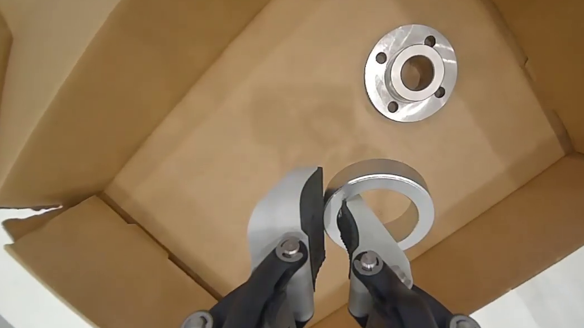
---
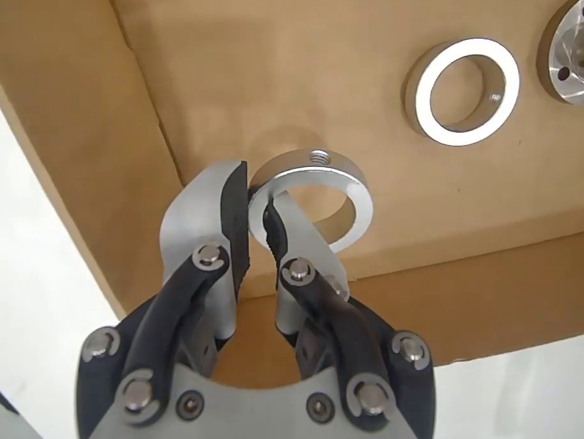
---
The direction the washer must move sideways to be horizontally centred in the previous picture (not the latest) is left.
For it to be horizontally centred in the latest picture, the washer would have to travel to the left.
